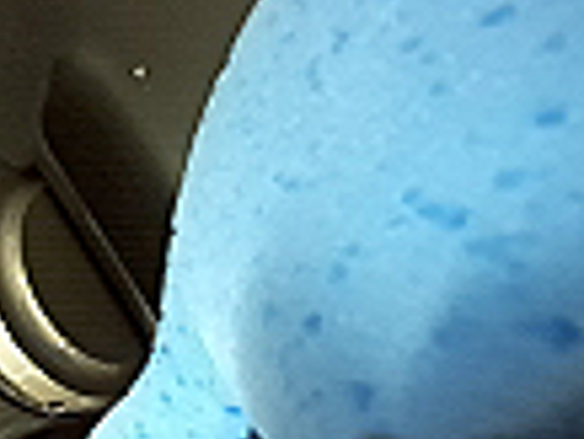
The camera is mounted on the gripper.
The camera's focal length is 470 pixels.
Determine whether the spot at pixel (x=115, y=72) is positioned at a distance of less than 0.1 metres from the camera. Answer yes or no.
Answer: no
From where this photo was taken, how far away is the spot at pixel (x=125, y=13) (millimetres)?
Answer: 239
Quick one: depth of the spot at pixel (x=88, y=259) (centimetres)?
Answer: 22.1
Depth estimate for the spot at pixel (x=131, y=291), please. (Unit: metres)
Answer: 0.228
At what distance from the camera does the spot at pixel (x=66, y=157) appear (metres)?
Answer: 0.218
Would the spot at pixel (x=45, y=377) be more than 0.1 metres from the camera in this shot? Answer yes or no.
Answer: yes
